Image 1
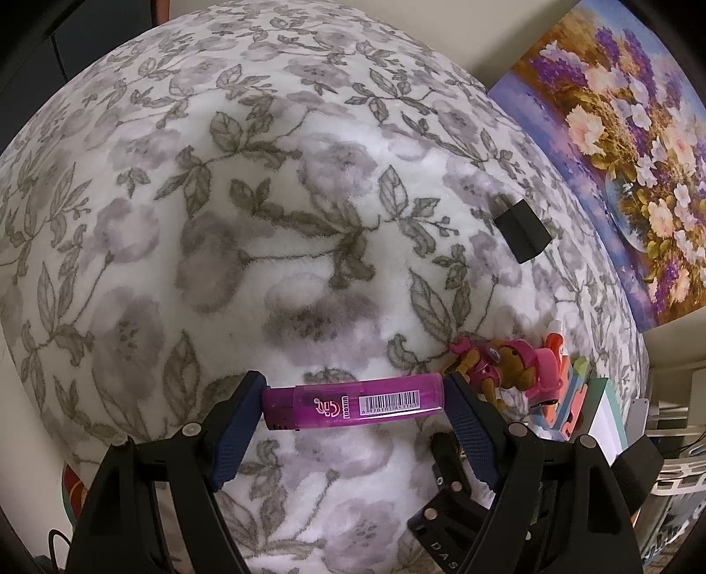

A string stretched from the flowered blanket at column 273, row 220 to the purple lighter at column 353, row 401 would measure 123 mm.
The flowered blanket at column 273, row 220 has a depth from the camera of 167 mm.
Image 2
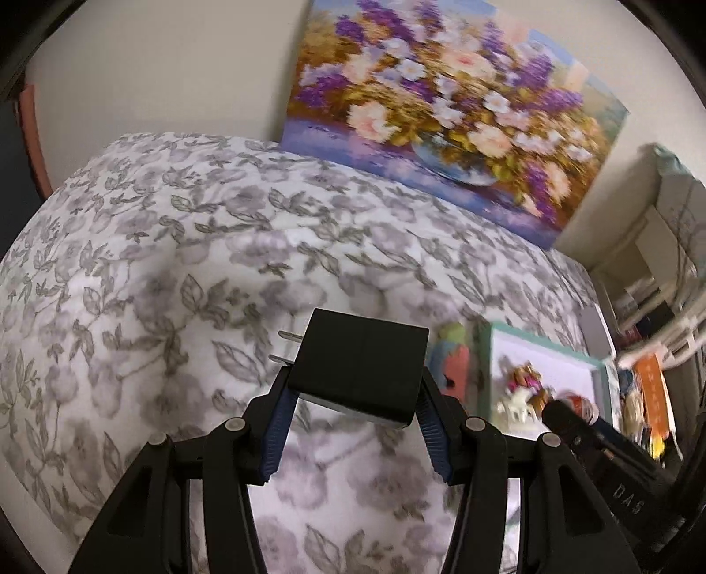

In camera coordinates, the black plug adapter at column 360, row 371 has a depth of 99 mm.
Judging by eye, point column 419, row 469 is 214 mm from the camera.
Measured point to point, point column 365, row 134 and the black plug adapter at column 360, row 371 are 434 mm apart.
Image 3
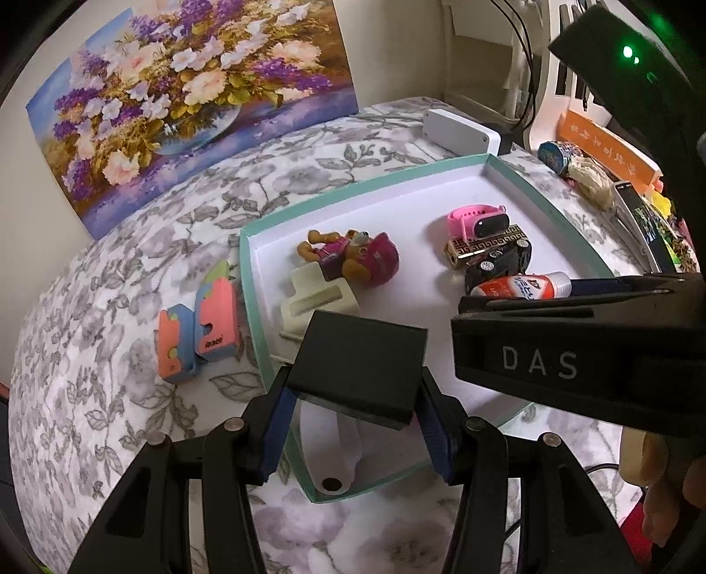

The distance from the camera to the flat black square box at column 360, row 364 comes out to 100 mm.
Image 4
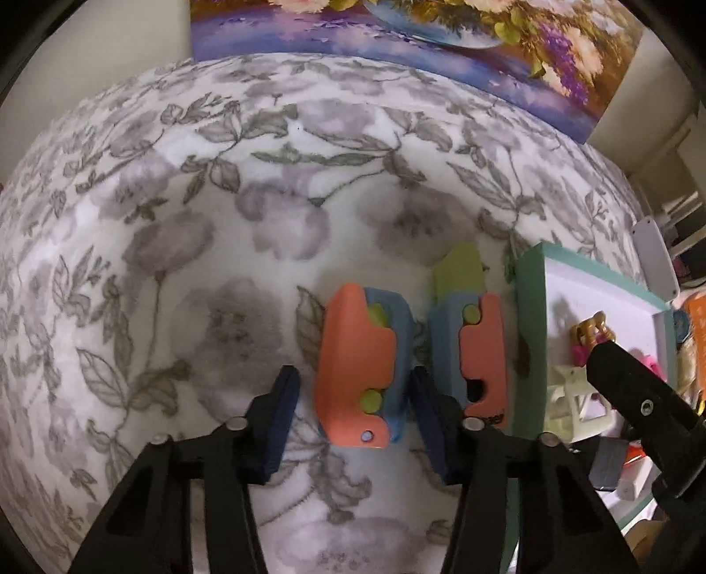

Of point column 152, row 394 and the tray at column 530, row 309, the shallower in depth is point column 152, row 394.
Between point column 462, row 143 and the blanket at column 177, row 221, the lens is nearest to the blanket at column 177, row 221.
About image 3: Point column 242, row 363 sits 199 mm from the camera.
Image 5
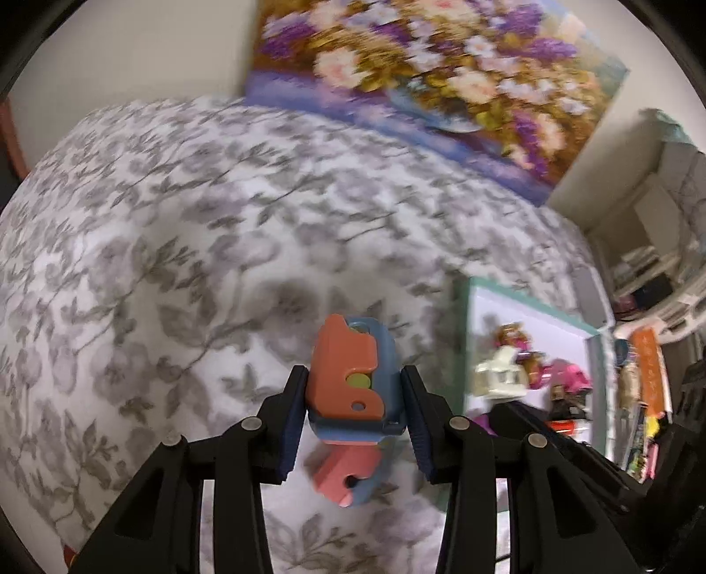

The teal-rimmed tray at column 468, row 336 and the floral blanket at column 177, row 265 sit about 278 mm from each other.
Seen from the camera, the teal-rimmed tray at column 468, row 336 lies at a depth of 228 mm.
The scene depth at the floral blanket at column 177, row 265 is 218 mm.
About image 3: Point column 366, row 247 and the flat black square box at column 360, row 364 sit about 110 mm from each other.
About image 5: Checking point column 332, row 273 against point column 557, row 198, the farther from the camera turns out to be point column 557, row 198.
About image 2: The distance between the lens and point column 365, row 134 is 398 mm.
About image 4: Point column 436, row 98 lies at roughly 210 mm from the camera.
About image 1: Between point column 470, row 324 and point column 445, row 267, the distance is 48 mm.
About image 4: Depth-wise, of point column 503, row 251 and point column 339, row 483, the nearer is point column 339, row 483.
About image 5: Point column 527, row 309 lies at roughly 285 mm from the camera.
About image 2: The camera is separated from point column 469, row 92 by 306 mm.
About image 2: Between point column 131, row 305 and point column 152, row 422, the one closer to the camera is point column 152, row 422.
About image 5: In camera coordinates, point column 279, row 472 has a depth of 64 mm.
